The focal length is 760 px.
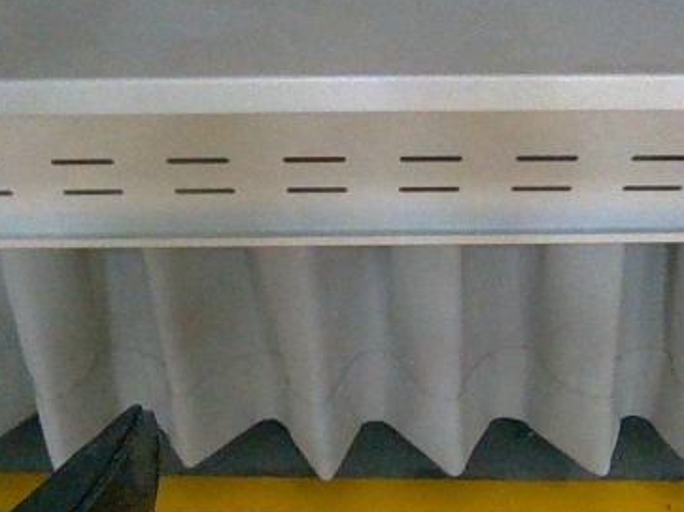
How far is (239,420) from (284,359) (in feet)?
0.353

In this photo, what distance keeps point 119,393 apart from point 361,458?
0.271 m

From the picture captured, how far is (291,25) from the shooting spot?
1.521ft

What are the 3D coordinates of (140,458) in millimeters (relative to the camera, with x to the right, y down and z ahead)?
(-25, 25, 93)

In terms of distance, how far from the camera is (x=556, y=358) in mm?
745

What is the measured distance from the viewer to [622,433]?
81.5 cm

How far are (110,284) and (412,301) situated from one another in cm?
30.3

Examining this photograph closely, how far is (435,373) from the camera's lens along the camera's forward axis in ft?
2.439

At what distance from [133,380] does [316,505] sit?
0.235m

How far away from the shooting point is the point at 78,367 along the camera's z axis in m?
0.754

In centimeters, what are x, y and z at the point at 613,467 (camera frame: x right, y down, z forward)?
(28.7, 22.4, 78.7)

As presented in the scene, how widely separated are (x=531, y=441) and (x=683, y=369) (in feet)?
0.610

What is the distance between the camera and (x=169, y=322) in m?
0.739

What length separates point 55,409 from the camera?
29.70 inches

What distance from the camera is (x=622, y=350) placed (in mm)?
756

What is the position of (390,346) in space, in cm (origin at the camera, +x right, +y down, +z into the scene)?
(5.0, 9.3, 78.0)

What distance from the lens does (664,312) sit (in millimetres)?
737

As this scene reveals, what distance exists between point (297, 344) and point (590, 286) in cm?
28.4
